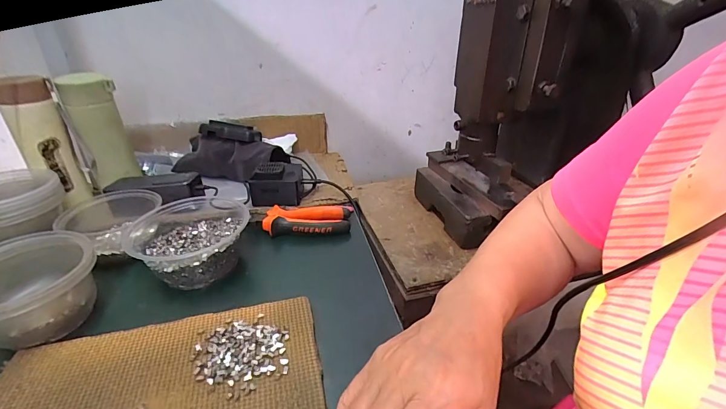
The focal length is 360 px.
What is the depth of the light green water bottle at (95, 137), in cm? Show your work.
Endpoints: (76, 72), (117, 180)
Physical size ≈ 18.0 cm
Size in the image = √((117 - 76)² + (180 - 72)²) = 116 px
Distance from the camera = focal length × physical size / size in the image = 360 × 18.0 / 116 = 55.9 cm
